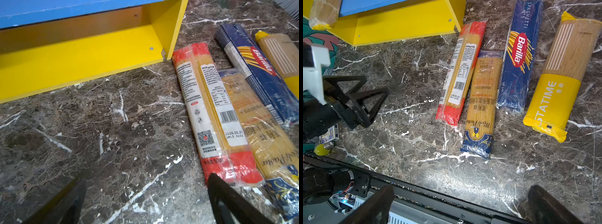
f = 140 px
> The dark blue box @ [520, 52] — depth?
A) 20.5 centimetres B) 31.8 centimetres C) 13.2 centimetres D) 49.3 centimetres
B
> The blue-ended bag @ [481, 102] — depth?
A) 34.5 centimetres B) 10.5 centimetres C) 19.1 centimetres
A
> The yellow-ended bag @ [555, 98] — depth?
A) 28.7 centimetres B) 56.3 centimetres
A
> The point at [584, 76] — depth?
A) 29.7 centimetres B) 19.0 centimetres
A
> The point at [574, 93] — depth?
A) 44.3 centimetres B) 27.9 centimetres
B
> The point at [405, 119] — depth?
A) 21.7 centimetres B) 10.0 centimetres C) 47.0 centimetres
C
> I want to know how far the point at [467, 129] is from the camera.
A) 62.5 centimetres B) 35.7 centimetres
B
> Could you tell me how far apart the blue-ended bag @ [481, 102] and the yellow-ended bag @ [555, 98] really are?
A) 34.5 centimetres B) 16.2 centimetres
B
